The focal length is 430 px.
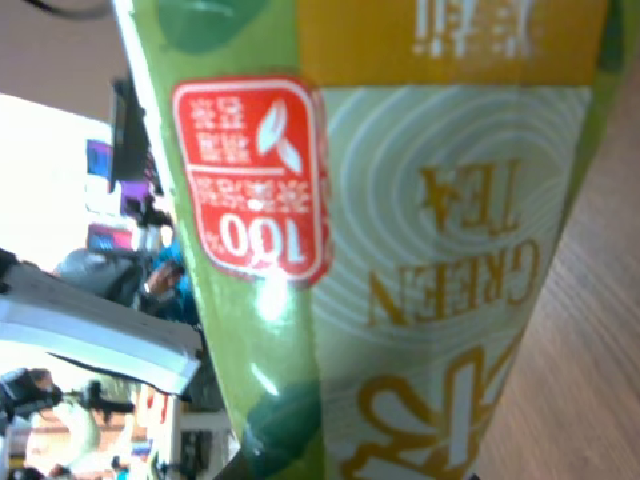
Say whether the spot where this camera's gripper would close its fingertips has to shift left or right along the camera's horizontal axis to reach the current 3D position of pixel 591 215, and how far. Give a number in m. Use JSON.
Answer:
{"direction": "right", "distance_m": 0.160}

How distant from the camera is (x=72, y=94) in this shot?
0.863 metres

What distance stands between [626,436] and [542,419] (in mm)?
52

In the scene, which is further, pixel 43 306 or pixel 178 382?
pixel 178 382

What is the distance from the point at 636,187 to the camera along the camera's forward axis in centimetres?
23.0

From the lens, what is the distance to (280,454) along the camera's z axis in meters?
0.061

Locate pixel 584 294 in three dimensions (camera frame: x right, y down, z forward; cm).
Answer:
(15.9, 3.2, 24.9)

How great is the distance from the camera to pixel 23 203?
212.9cm

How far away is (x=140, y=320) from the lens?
18.86 inches

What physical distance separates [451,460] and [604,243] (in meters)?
0.231

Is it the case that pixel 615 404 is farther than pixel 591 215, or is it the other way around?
pixel 591 215

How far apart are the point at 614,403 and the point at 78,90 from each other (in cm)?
97.1

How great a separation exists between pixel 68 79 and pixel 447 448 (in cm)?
98.8

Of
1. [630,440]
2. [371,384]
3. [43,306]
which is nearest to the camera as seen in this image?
[371,384]

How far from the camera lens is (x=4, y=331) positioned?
40.9cm

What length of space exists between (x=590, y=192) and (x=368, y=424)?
25.6cm

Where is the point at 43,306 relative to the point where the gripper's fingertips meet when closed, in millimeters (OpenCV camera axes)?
(-266, 28, 327)

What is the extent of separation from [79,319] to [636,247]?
1.536ft

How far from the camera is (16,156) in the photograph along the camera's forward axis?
2.093 m

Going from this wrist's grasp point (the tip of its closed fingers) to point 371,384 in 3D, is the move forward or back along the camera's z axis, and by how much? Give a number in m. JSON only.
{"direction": "back", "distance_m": 0.035}

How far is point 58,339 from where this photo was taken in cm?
43.4

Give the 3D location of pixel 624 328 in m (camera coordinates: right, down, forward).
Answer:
(0.167, 0.049, 0.225)

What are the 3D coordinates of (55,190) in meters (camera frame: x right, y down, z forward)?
(-1.280, -0.243, 2.169)

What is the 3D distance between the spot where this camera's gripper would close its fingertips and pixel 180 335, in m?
0.439

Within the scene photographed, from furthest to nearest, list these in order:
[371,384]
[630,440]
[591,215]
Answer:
[591,215] > [630,440] > [371,384]

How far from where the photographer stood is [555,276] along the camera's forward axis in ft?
0.883
